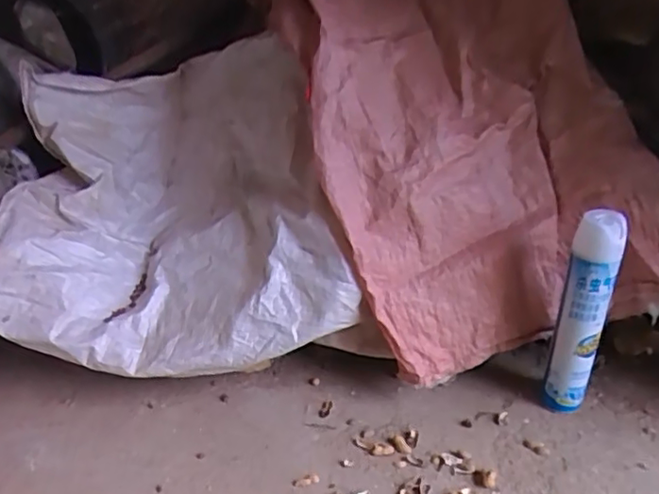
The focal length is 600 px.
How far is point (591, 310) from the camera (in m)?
0.914
